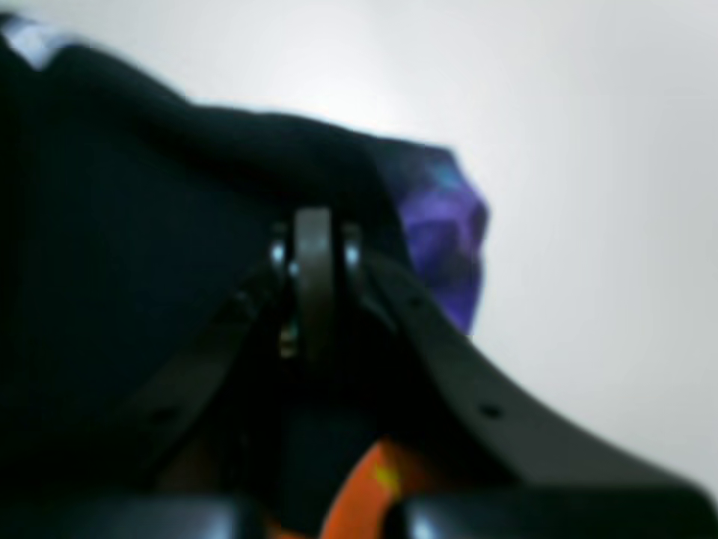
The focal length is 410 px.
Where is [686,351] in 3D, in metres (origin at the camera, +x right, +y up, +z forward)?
(0.123, -0.031, 0.162)

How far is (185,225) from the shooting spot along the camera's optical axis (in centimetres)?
15.3

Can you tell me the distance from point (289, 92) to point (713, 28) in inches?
8.14

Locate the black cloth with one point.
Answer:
(98, 248)

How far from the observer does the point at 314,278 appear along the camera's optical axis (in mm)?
96

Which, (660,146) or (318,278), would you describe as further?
(660,146)

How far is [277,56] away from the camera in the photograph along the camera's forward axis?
0.191 meters

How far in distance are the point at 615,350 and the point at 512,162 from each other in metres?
0.085

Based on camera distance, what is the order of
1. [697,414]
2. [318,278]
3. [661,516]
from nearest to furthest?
[661,516], [318,278], [697,414]

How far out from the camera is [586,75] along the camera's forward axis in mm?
196

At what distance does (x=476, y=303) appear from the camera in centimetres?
16.2

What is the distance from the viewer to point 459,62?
19.5cm

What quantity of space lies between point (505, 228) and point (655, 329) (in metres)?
0.067

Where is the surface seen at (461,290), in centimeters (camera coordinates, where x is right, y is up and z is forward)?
(3.9, -0.8, 16.1)

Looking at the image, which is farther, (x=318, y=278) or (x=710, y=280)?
(x=710, y=280)

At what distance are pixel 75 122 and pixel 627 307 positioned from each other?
0.759ft

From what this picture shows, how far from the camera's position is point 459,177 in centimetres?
17.4

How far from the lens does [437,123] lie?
0.185 metres
